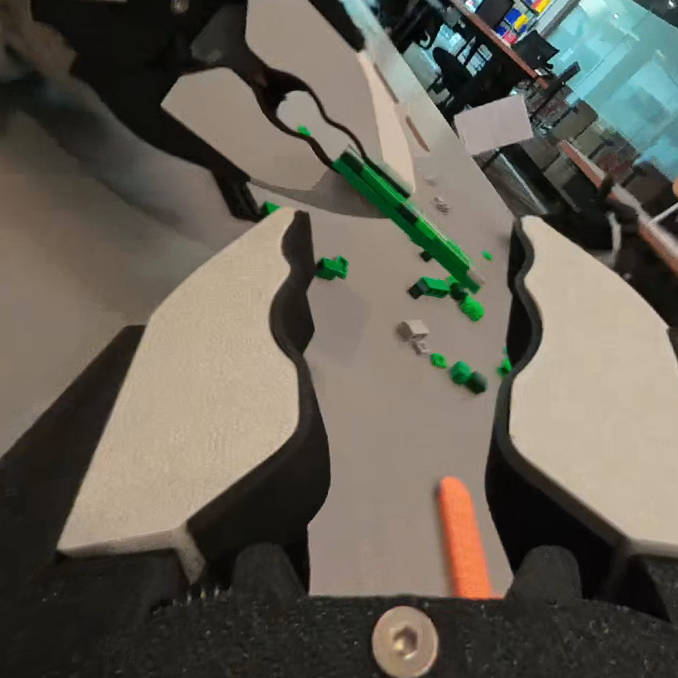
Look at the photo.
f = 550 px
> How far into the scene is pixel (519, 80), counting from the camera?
3.30 meters.
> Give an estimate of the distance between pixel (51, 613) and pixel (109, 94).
0.18 meters.
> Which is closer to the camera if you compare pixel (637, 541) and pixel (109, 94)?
Pixel (637, 541).
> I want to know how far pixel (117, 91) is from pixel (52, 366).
0.10 meters.
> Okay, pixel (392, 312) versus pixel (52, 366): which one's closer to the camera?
Pixel (52, 366).
